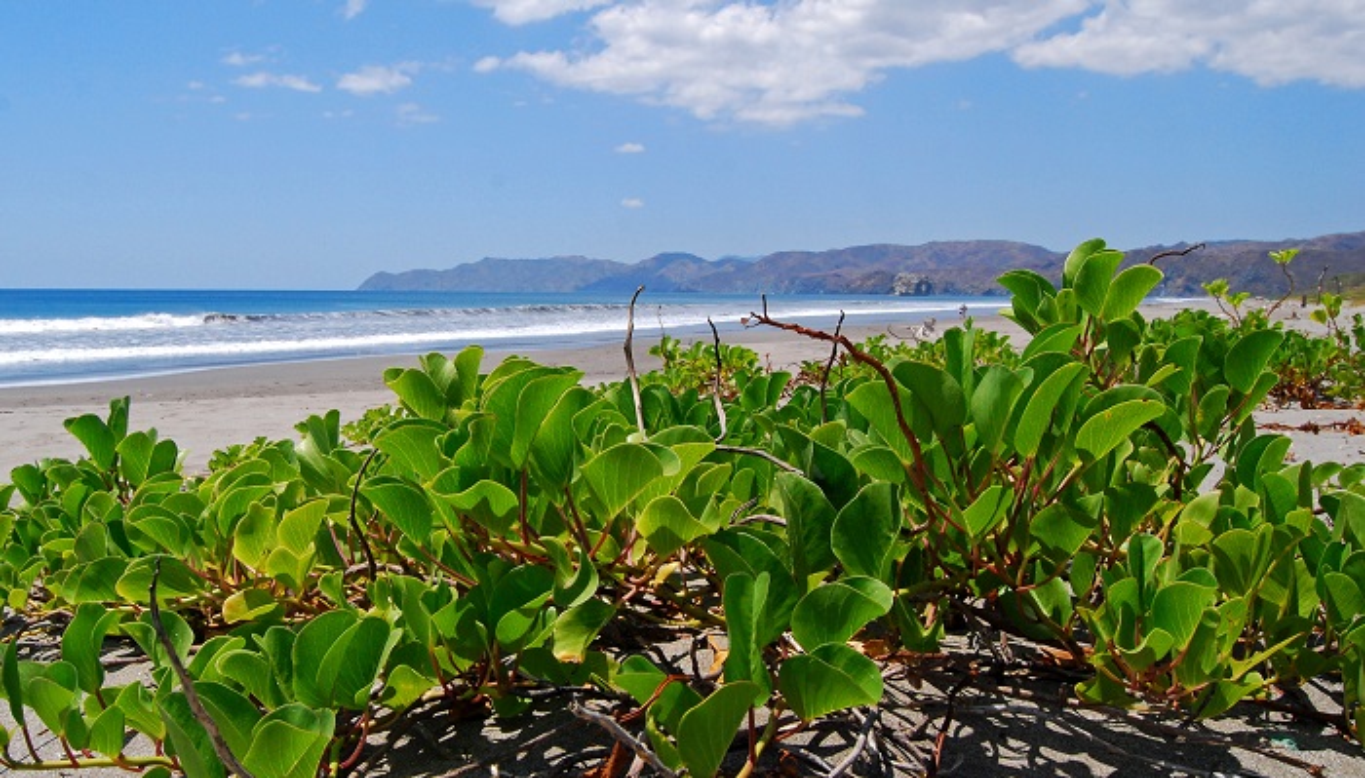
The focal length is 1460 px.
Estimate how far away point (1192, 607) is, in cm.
95.1
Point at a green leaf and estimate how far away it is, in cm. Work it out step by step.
Location: (747, 630)
Endpoints: (743, 574), (753, 702)
Span in pixels = √((753 − 743)² + (702 − 574)²) = 128 px
Physical span ≈ 7.7 cm
Depth = focal length × physical span / span in pixels = 1460 × 7.7 / 128 = 87.8 cm
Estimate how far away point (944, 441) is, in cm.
105.4
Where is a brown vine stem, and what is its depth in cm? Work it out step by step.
Location: (892, 389)
Endpoints: (765, 295), (944, 517)
Span in pixels = √((944 − 765)² + (517 − 295)²) = 285 px
Physical span ≈ 19.8 cm
Depth = focal length × physical span / span in pixels = 1460 × 19.8 / 285 = 101.4 cm
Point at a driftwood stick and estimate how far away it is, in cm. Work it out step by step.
Location: (632, 361)
Endpoints: (636, 289), (640, 435)
Span in pixels = √((640 − 636)² + (435 − 289)²) = 146 px
Physical span ≈ 11.6 cm
Depth = focal length × physical span / span in pixels = 1460 × 11.6 / 146 = 116.0 cm
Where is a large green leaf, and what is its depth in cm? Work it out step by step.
Location: (839, 611)
Endpoints: (792, 632), (888, 587)
Span in pixels = √((888 − 792)² + (632 − 587)²) = 106 px
Physical span ≈ 6.3 cm
Depth = focal length × physical span / span in pixels = 1460 × 6.3 / 106 = 86.8 cm
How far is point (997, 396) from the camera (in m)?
1.007
